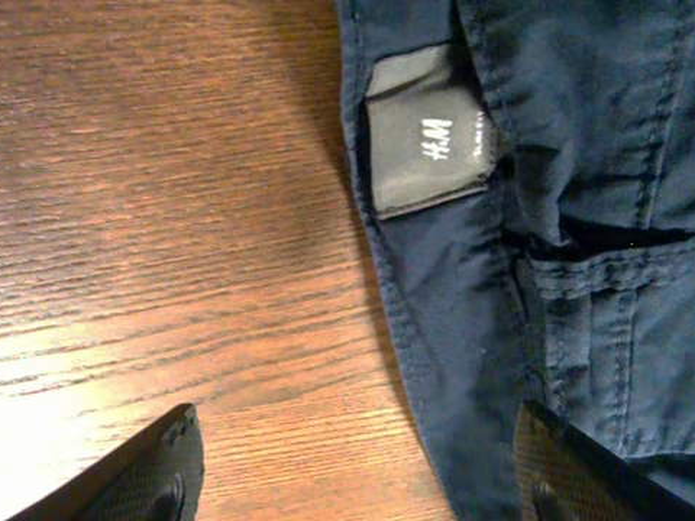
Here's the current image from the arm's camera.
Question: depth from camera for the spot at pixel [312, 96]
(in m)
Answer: It's about 0.112 m away.

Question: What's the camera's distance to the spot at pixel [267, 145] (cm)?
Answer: It's roughly 11.5 cm from the lens.

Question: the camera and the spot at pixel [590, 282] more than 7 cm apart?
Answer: Yes.

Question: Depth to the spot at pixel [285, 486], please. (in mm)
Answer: Close to 151 mm.

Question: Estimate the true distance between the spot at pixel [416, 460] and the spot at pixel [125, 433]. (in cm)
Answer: approx 9.1 cm

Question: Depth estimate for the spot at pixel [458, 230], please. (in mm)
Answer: Maybe 127 mm.

